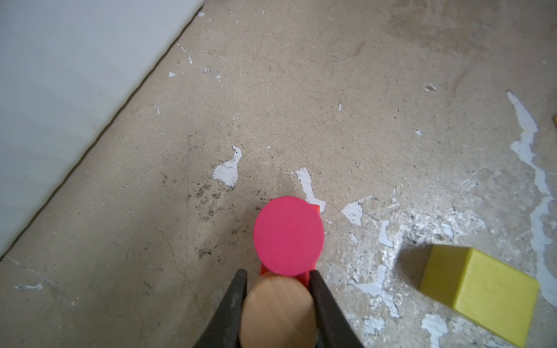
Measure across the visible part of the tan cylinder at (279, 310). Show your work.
Real size ≈ 2.7 cm
Edges: (242, 310), (315, 310)
Apparent size = 315 - 242 = 73 px
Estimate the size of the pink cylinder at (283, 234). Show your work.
Real size ≈ 2.9 cm
Edges: (255, 223), (322, 250)
Apparent size = √((322 - 255)² + (250 - 223)²) = 72 px
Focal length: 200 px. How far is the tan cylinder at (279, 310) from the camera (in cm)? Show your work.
Distance = focal length × real size / apparent size = 200 × 2.7 / 73 = 7.4 cm
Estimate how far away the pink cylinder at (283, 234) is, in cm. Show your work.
Distance = focal length × real size / apparent size = 200 × 2.9 / 72 = 8.1 cm
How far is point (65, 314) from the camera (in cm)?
14.2
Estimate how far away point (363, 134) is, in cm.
15.0
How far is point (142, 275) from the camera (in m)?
0.14
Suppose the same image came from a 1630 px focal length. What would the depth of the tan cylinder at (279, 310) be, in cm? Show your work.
Distance = focal length × real size / apparent size = 1630 × 2.7 / 73 = 60.3 cm
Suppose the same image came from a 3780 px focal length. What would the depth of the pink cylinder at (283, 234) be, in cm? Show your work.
Distance = focal length × real size / apparent size = 3780 × 2.9 / 72 = 152.2 cm
